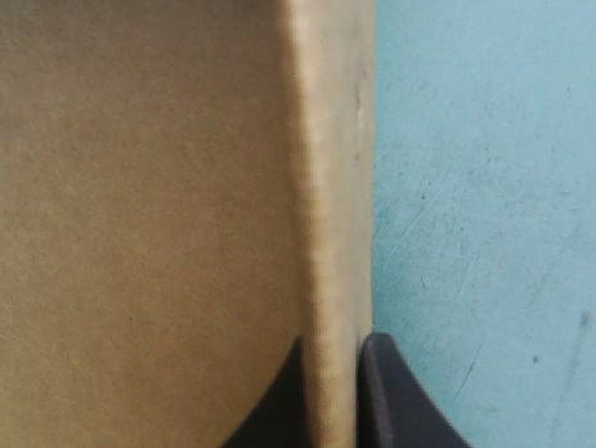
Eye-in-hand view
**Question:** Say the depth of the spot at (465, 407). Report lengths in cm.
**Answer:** 36.7

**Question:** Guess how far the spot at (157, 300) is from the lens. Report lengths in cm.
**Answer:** 18.5

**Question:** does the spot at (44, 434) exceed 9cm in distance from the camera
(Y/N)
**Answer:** Y.

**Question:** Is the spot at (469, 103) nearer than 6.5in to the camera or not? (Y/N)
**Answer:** N.

